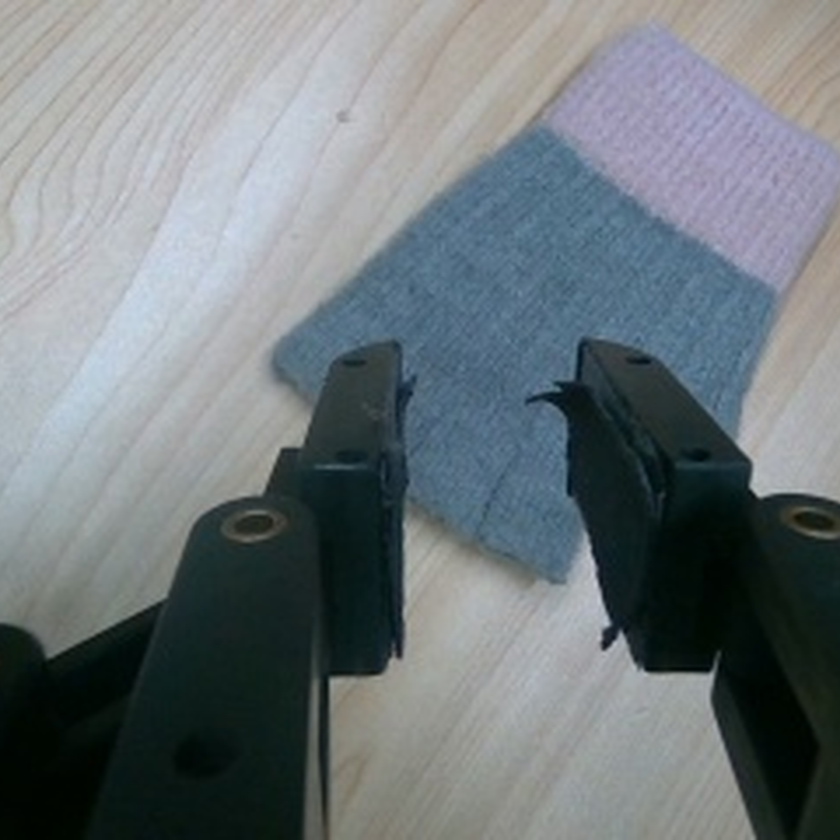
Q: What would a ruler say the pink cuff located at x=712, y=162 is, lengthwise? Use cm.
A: 8.7 centimeters
